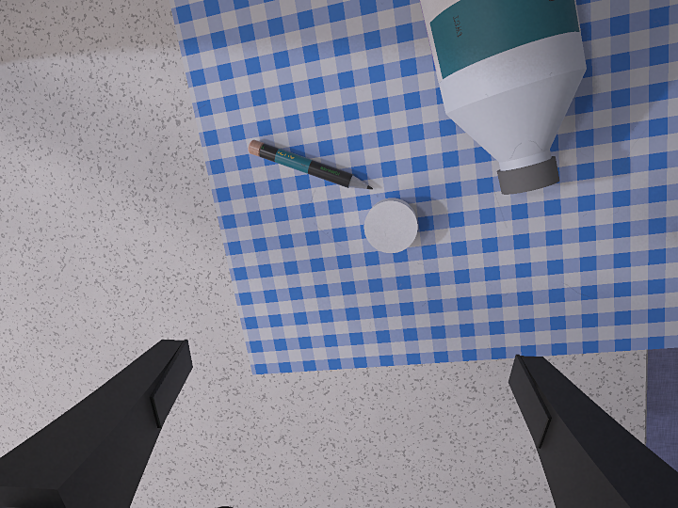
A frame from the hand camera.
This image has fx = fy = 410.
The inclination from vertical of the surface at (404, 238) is 90 degrees.
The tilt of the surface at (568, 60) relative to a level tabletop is 33 degrees.
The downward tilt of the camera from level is 73 degrees.
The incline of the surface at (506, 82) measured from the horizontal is 17 degrees.
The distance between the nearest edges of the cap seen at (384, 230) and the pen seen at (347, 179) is 0.4 in.
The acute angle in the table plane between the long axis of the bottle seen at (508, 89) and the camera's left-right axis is 74 degrees.
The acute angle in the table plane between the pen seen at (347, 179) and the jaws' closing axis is 17 degrees.
